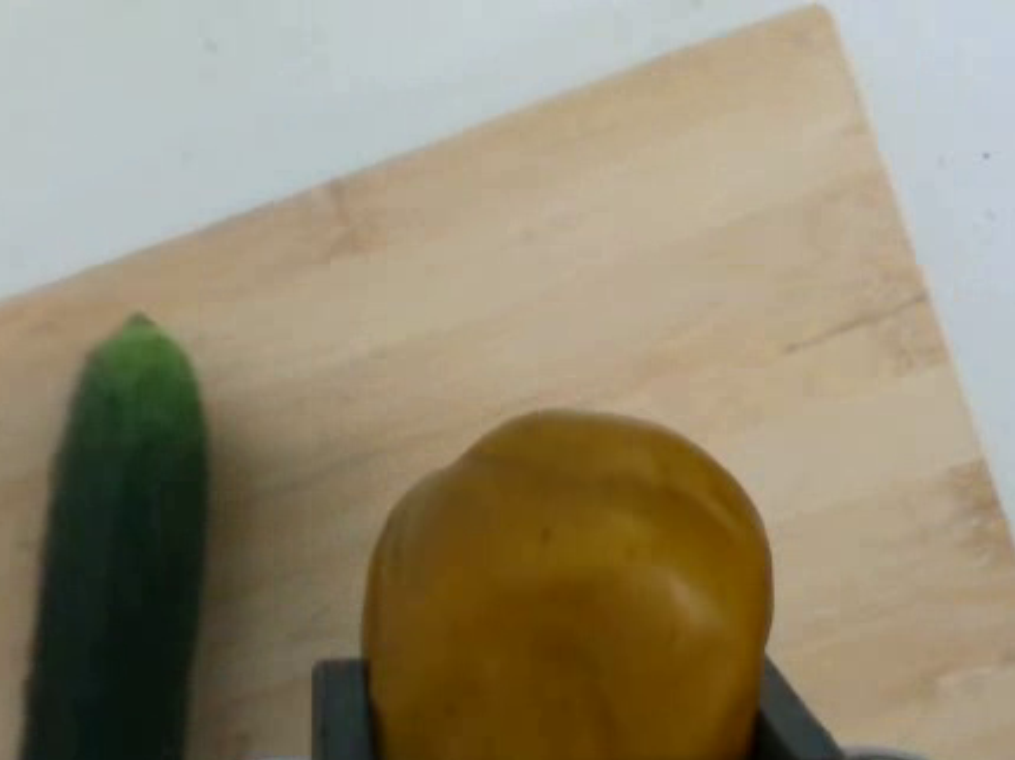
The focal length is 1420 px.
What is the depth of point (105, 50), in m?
0.37
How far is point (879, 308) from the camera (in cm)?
33.9
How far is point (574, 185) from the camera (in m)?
0.35
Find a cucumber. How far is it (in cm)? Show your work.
Location: (126, 532)
Edges: (39, 600), (196, 616)
Apparent size = √((196 - 39)² + (616 - 600)²) = 158 px
True size ≈ 3.8 cm
Depth = focal length · true size / apparent size = 1420 · 3.8 / 158 = 34.2 cm
